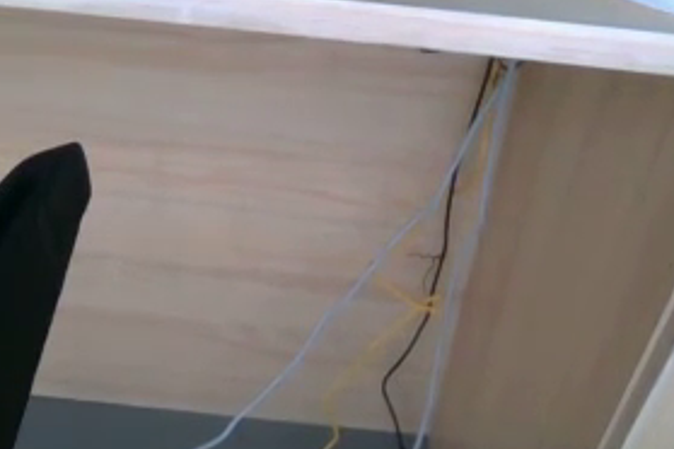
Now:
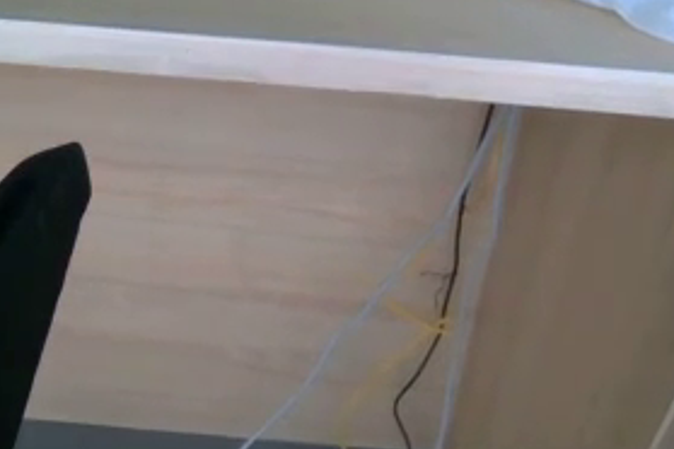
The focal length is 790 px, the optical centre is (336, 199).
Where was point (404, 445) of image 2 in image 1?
[392, 425]
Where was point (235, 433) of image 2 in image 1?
[225, 411]
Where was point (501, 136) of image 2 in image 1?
[490, 118]
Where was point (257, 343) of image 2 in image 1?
[249, 321]
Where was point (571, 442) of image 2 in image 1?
[550, 402]
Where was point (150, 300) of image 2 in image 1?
[146, 276]
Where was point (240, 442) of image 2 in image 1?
[229, 420]
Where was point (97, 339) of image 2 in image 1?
[93, 314]
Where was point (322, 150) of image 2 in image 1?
[317, 130]
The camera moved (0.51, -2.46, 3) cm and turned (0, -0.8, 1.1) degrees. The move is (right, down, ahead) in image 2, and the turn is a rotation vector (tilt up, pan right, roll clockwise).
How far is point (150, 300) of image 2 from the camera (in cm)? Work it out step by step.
In image 1: (146, 276)
Lens distortion: small
Corrected for the turn = (146, 276) rotated by (0, 0.8, -1.1) degrees = (159, 279)
Shift in y = 279 − 300 = -21 px
Pixels from centre = 279 − 199 = 80 px
Depth = (focal length × move down − pixels from centre × move ahead) / shift = (790 × (-2.46) − 80 × 3) / (-21) = (-1943.4 − 240) / (-21) = -2183.4 / (-21) = 104.0 cm
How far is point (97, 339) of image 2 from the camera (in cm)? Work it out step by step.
In image 1: (93, 314)
Lens distortion: small
Corrected for the turn = (93, 314) rotated by (0, 0.8, -1.1) degrees = (107, 318)
Shift in y = 318 − 339 = -21 px
Pixels from centre = 318 − 199 = 119 px
Depth = (focal length × move down − pixels from centre × move ahead) / shift = (790 × (-2.46) − 119 × 3) / (-21) = (-1943.4 − 357) / (-21) = -2300.4 / (-21) = 109.5 cm
